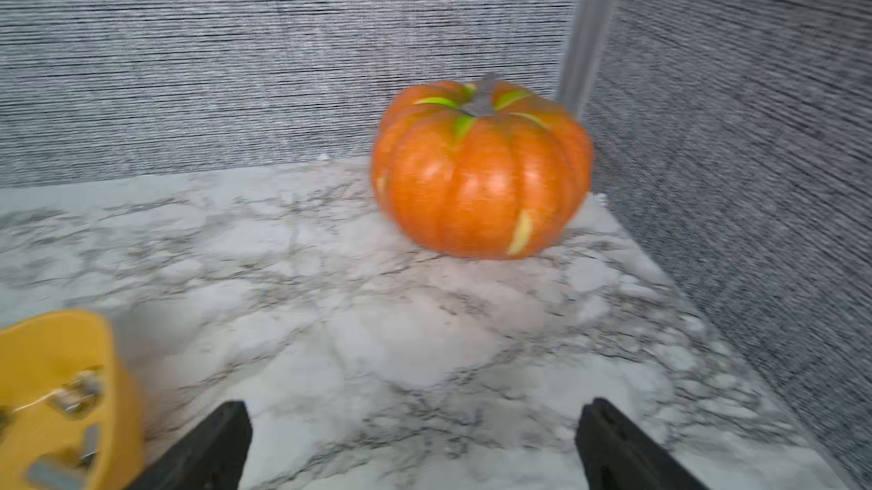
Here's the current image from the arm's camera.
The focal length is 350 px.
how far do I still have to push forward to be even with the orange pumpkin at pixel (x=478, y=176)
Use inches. 8.4 in
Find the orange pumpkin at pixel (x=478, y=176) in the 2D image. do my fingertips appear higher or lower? lower
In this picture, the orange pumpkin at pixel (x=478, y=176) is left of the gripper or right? right
